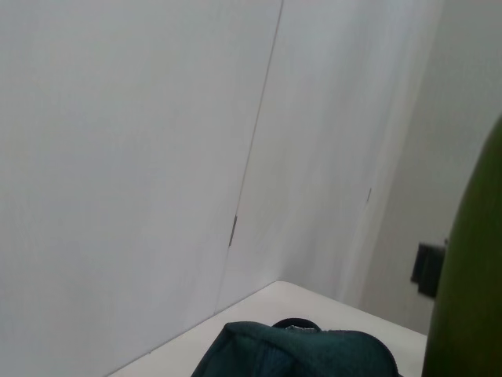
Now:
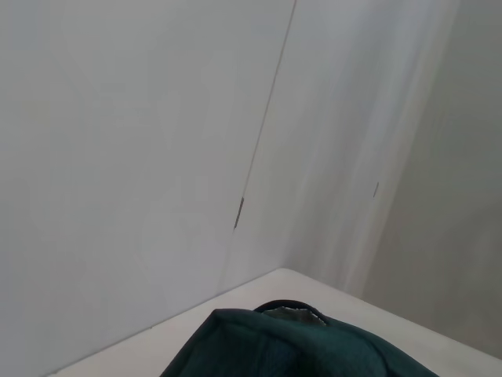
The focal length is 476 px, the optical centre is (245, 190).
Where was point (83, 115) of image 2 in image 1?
[72, 152]
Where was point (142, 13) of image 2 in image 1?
[126, 49]
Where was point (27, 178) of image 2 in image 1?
[19, 219]
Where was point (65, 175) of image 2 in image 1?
[57, 212]
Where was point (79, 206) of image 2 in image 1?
[72, 241]
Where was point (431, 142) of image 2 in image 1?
[420, 144]
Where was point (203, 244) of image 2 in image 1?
[198, 265]
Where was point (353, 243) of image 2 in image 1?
[348, 249]
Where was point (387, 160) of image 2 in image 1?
[378, 165]
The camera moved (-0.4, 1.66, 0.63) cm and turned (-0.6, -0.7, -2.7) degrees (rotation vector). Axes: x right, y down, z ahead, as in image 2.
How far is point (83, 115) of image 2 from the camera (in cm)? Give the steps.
Match in image 1: (72, 152)
Lens distortion: small
Corrected for the turn = (72, 152) rotated by (0.6, 0.7, 2.7) degrees = (80, 139)
Parallax in y = 139 - 115 = 24 px
Pixels from centre = 139 - 190 = -51 px
Depth = (focal length × move down - pixels from centre × move ahead) / parallax = (476 × 1.66 - (-51) × 0.63) / 24 = (790.16 - (-32.13)) / 24 = 822.29 / 24 = 34.3 cm
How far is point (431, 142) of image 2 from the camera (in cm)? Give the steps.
Match in image 1: (420, 144)
Lens distortion: small
Corrected for the turn = (420, 144) rotated by (0.6, 0.7, 2.7) degrees = (429, 147)
Parallax in y = 147 - 142 = 5 px, too small to triangulate
Depth by eye ≈ 151.9 cm
